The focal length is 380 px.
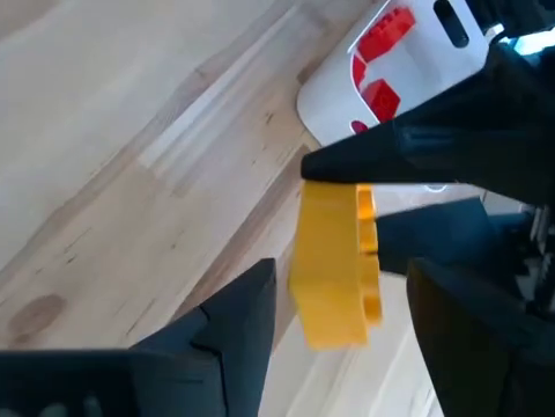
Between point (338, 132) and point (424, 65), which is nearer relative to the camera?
point (338, 132)

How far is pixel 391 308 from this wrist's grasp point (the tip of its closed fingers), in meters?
0.308

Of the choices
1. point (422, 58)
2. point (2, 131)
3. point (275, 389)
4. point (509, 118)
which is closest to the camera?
point (509, 118)

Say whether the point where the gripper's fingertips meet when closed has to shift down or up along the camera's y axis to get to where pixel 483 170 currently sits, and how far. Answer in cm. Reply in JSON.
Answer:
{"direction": "up", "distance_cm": 3.0}

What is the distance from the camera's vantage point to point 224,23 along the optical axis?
0.994 ft

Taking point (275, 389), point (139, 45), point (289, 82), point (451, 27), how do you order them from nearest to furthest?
point (139, 45) → point (275, 389) → point (289, 82) → point (451, 27)

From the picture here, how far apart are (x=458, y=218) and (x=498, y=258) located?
24mm

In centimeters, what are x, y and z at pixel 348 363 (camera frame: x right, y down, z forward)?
(6.8, 14.7, 35.0)

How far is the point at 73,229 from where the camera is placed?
240 millimetres

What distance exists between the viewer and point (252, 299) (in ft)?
0.257

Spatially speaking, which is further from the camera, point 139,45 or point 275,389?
point 275,389

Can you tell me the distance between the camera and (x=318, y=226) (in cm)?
11.3

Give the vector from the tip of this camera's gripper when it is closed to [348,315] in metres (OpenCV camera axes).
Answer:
(0.000, 0.011, -0.003)

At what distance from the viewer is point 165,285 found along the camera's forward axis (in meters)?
0.267

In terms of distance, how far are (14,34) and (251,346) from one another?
0.249 m

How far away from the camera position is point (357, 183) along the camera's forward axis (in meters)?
0.124

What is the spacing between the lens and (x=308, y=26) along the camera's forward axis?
349 mm

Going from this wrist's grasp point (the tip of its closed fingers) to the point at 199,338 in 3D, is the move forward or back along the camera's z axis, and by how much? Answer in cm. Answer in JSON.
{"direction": "back", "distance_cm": 4.5}

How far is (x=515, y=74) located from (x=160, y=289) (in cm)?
23.9

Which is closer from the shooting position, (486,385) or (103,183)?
(486,385)

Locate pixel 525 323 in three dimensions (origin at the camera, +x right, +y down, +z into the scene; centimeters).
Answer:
(4.5, 2.1, 6.3)

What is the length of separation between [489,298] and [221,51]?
280 millimetres

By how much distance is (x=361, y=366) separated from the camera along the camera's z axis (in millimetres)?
359

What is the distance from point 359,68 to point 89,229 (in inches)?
9.84

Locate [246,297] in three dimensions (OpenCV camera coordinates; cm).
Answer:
(-0.6, 1.9, 8.0)

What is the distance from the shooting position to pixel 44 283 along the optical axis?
23.1 cm

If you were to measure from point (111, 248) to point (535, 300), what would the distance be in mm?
235
